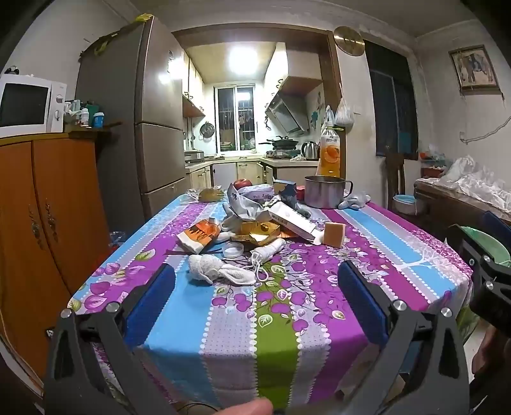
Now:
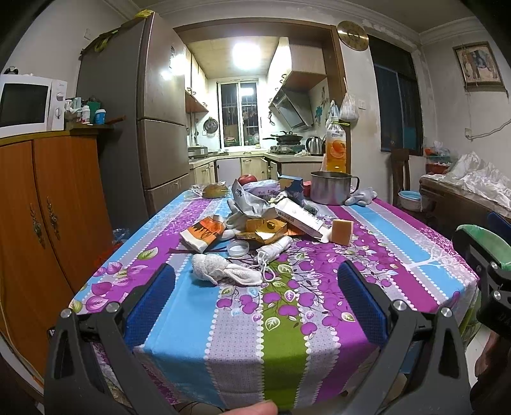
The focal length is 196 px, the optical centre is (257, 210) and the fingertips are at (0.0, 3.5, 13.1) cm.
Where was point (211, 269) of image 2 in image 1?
[206, 269]
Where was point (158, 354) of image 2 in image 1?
[155, 350]
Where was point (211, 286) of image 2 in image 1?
[207, 285]
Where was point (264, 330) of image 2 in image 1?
[258, 326]
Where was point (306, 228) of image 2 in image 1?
[299, 231]
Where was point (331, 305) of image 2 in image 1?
[322, 304]
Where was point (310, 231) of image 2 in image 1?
[303, 234]
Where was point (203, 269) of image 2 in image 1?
[199, 269]
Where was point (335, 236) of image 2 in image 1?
[327, 239]
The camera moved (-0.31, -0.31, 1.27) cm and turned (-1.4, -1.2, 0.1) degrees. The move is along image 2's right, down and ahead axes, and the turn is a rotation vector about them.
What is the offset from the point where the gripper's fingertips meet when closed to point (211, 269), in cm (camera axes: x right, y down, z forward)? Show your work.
Match in image 1: (206, 269)
Lens distortion: small
Without the rotation = (206, 269) rotated by (1.4, 1.2, -0.1) degrees = (211, 264)
Shift in y = 264 - 269 = -5 px, too small to triangulate
Depth by eye: about 25.6 cm
Right of the camera: about -6.4 cm
Down from the camera: about 8.1 cm
Offset = (right, down, depth) - fingertips = (-6.4, 8.1, 25.6) - (0.0, 3.5, 13.1) = (-6.4, 4.6, 12.5) cm
Is that point where the fingertips would close? no
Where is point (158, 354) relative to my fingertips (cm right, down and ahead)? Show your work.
Match in image 1: (155, 350)
Lens distortion: too large to triangulate
Depth by eye: about 14.5 cm
Right of the camera: about -10.5 cm
Down from the camera: about 15.3 cm
Offset = (right, down, depth) - fingertips = (-10.5, 15.3, 14.5) - (0.0, 3.5, 13.1) = (-10.5, 11.8, 1.4) cm
Is that point where the fingertips would close? no
